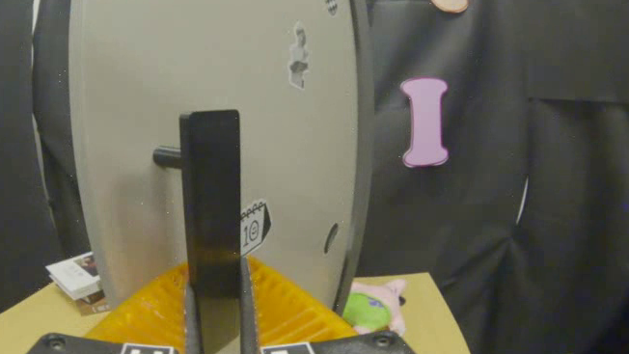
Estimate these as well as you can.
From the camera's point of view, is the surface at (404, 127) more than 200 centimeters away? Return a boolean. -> false
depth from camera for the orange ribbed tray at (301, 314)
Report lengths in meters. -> Somewhere near 0.101 meters.
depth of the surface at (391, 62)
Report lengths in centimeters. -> 88.1 centimeters, roughly.
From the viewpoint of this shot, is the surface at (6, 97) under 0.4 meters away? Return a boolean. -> false
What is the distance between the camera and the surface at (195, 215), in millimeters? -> The depth is 104 millimeters.
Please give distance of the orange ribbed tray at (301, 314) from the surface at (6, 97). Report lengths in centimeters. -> Roughly 122.7 centimeters in a straight line.
